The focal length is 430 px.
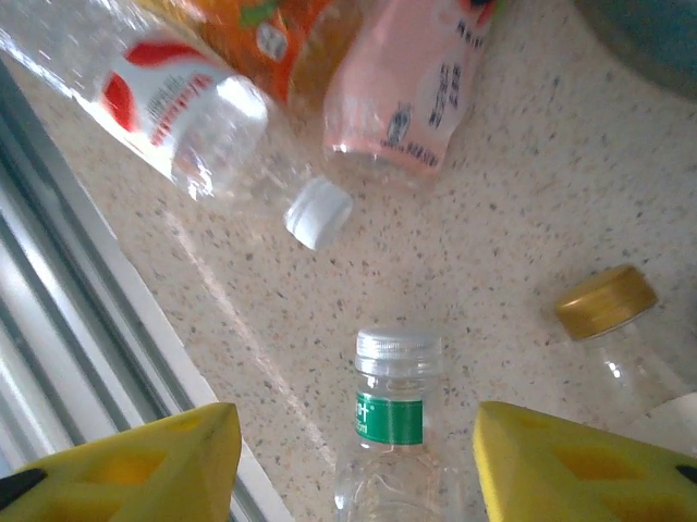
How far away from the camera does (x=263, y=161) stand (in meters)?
0.196

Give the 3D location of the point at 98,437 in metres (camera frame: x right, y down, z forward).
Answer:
(-0.154, 0.105, 0.258)

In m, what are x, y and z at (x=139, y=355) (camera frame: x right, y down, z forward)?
(-0.126, 0.054, 0.253)

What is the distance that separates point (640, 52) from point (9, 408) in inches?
15.99

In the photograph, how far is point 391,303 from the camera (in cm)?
23.2

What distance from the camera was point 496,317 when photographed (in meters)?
0.224

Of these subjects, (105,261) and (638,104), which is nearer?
(638,104)

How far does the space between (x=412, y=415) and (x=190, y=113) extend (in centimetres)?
16.2

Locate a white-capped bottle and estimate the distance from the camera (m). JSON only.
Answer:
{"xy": [197, 109], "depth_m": 0.185}

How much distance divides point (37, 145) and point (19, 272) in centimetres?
8.2

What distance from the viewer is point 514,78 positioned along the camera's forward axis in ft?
0.747

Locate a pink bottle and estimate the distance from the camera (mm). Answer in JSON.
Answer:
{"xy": [408, 88], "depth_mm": 172}

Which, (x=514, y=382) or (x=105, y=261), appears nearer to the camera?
(x=514, y=382)

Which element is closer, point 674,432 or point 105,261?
point 674,432

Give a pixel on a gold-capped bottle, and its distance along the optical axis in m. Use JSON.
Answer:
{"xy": [607, 301], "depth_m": 0.178}

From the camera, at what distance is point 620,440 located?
0.232 ft

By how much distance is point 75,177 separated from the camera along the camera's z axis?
0.260 metres

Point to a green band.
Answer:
[392,436]

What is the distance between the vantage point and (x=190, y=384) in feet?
0.813

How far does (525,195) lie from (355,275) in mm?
100

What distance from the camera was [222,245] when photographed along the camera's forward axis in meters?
0.246
